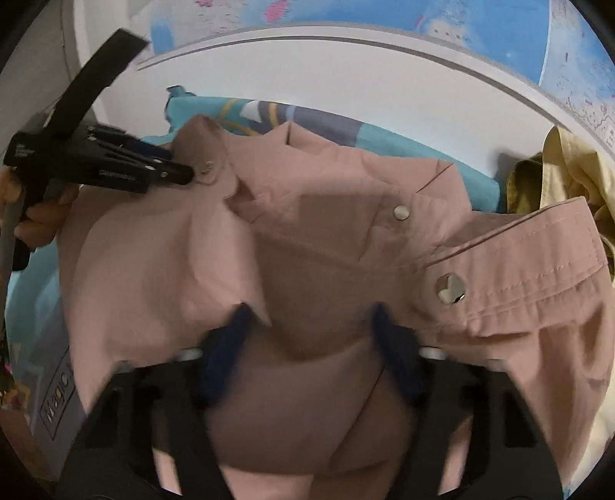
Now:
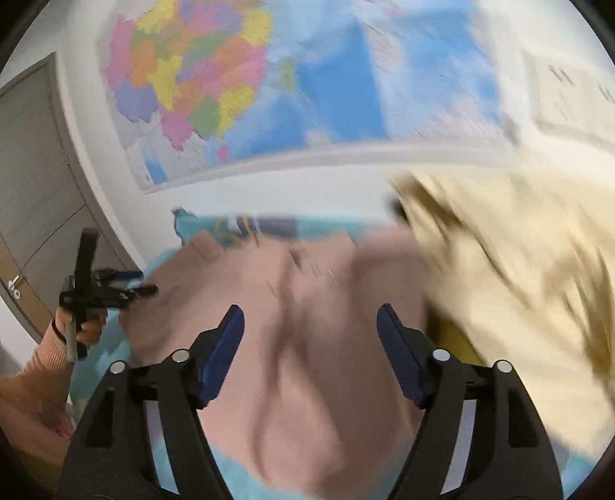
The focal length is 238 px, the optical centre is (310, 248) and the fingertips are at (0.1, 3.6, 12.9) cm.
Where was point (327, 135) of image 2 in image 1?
[463, 34]
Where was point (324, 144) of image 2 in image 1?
[453, 44]
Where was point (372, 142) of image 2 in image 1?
[518, 76]
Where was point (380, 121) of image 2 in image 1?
[540, 63]
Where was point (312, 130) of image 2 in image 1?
[443, 21]
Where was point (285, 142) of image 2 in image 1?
[389, 18]
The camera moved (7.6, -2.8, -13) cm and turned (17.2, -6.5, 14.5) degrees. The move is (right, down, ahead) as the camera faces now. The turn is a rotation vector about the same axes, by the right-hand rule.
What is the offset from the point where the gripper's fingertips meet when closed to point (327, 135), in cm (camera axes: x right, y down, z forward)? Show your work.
In image 1: (463, 34)
Lens distortion: too large to triangulate
Depth ~ 27.2 cm
Right of the camera ~ 2.2 cm
Down from the camera ~ -14.1 cm
From the fingertips = (right, down, depth) - fingertips = (2.2, -14.1, 27.2) - (0.1, 3.6, 12.9) = (2.1, -17.7, 14.3) cm
Between the fingers? no
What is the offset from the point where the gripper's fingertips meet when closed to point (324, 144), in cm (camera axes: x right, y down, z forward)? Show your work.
In image 1: (453, 44)
Lens distortion: too large to triangulate
Depth ~ 28.2 cm
Right of the camera ~ 1.9 cm
Down from the camera ~ -13.2 cm
From the fingertips = (right, down, depth) - fingertips = (1.9, -13.2, 28.2) - (0.1, 3.6, 12.9) = (1.8, -16.8, 15.3) cm
Between the fingers? no
